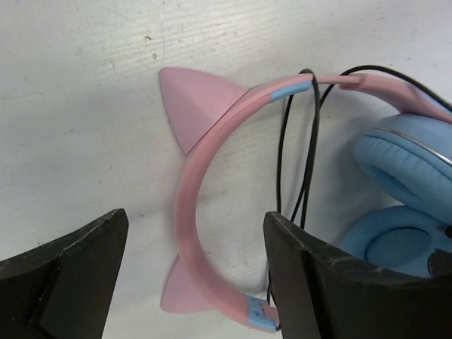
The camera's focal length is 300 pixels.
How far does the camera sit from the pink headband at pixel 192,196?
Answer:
Roughly 17.5 centimetres.
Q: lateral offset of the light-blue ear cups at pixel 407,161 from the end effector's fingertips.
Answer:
Looks like 11.6 centimetres right.
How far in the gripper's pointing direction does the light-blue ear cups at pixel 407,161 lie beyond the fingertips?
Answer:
3.0 centimetres or so.
